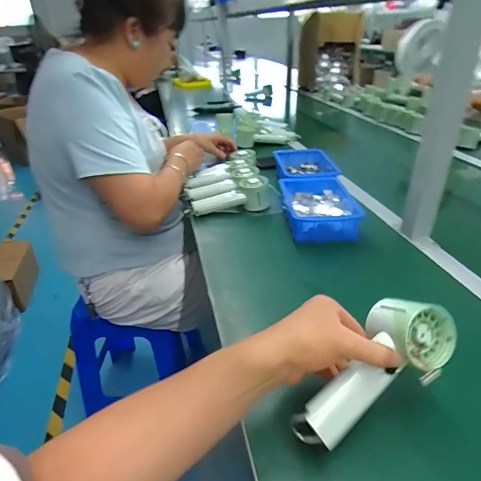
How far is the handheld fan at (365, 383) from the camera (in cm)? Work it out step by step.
Endpoints: (436, 304), (329, 451)
Real size: about 18.2 cm
Apparent size = sqrt((436 - 329)^2 + (451 - 304)^2) = 182 px
Focal length: about 360 px
Distance from the camera = focal length * real size / apparent size = 360 * 18.2 / 182 = 36.0 cm
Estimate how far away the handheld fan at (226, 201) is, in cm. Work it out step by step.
Endpoints: (191, 202), (269, 196)
Real size: about 18.1 cm
Apparent size = sqrt((269 - 191)^2 + (202 - 196)^2) = 78 px
Distance from the camera = focal length * real size / apparent size = 360 * 18.1 / 78 = 83.5 cm
